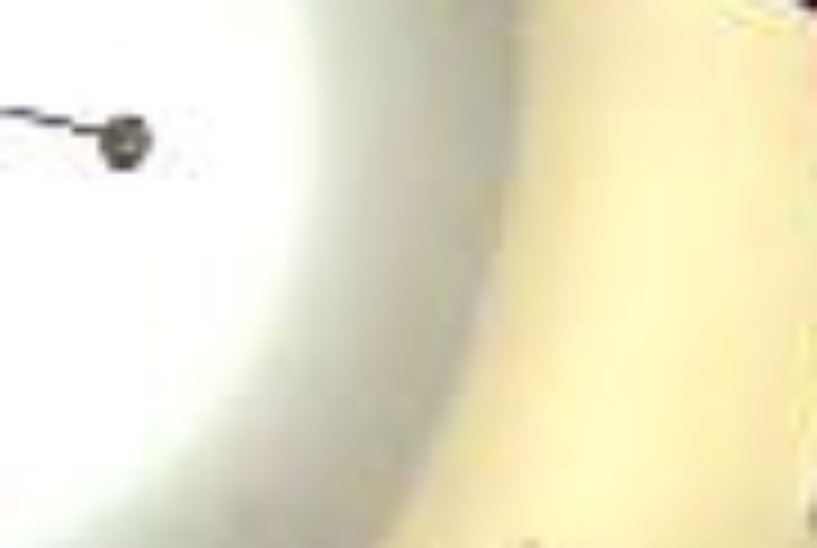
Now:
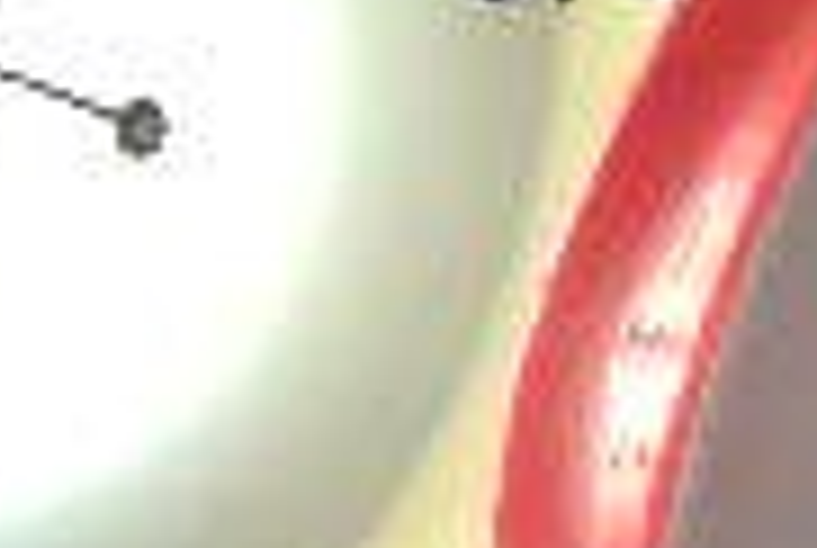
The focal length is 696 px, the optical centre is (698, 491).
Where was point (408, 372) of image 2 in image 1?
[411, 356]
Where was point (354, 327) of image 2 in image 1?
[353, 317]
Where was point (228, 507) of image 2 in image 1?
[249, 509]
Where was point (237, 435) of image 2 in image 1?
[250, 437]
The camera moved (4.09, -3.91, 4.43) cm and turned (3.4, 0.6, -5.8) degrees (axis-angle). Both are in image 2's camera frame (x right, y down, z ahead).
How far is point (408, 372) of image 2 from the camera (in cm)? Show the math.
In image 1: (411, 356)
Lens distortion: too large to triangulate
Depth ≈ 376.6 cm
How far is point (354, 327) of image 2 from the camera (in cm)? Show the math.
In image 1: (353, 317)
Lens distortion: too large to triangulate
Depth ≈ 344.8 cm
